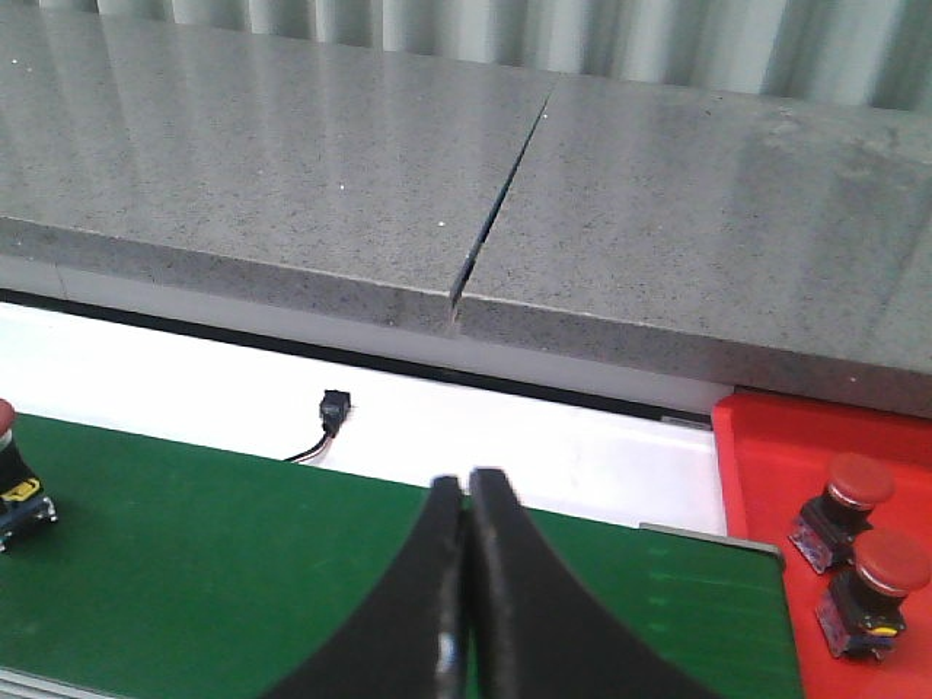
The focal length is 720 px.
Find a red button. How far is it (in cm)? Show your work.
Position in the image: (891, 561)
Edge pixels: (892, 530), (892, 594)
Span in the image = 594 - 530 = 64 px
True span ~ 3.5 cm
Depth = focal length * true span / span in the image = 720 * 3.5 / 64 = 39.4 cm
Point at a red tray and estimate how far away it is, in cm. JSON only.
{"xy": [778, 443], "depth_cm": 55.1}
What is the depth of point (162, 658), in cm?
32.9
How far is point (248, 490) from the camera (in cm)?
40.8
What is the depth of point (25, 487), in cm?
37.5
